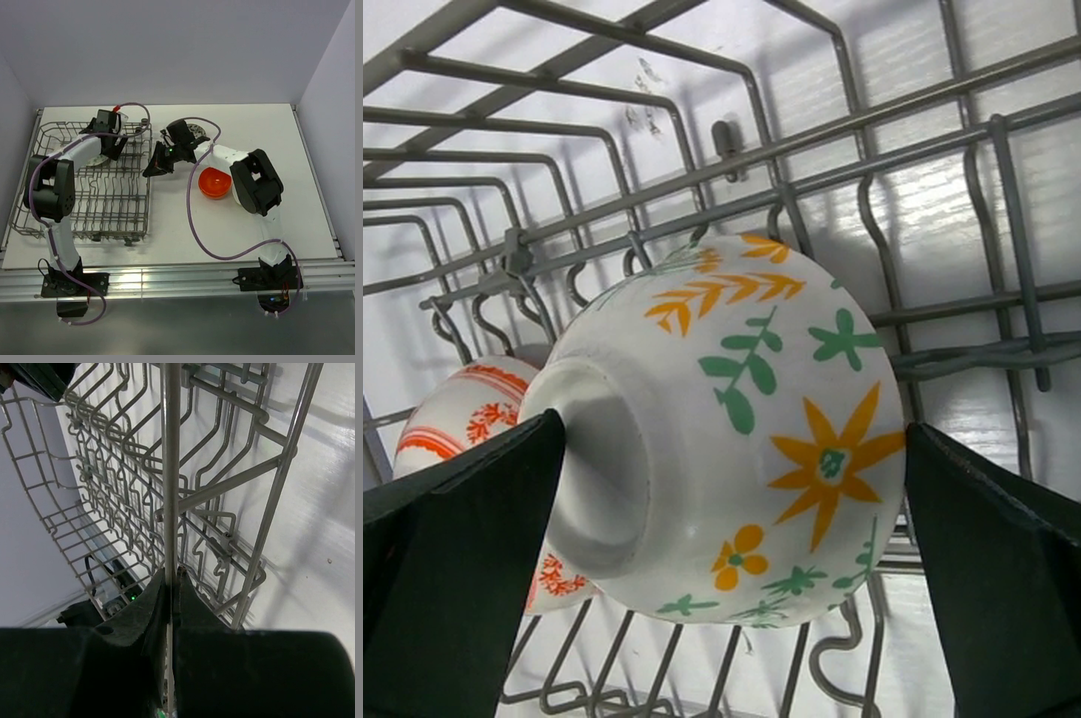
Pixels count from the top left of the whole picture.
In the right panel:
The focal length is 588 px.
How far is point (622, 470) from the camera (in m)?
0.13
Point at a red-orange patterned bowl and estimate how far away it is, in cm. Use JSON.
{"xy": [468, 412], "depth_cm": 21.3}
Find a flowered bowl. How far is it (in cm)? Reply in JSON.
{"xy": [790, 389], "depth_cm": 12.4}
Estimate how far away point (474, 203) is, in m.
0.25
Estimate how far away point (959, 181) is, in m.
0.16
